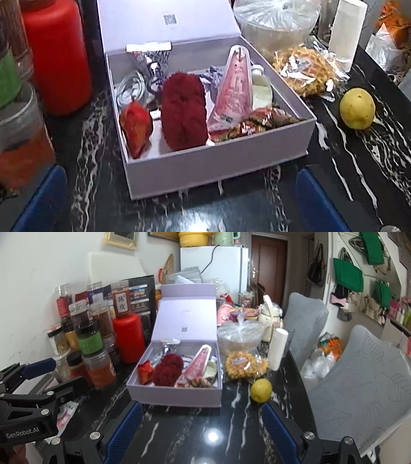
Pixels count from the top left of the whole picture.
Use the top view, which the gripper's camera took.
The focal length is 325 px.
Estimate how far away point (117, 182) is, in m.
0.352
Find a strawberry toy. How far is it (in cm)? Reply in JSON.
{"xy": [135, 123], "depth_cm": 36.8}
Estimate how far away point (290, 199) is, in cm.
32.5
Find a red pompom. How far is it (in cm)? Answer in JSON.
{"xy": [184, 113], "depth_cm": 37.2}
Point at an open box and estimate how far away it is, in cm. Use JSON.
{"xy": [217, 168], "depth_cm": 34.2}
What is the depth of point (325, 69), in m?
0.459
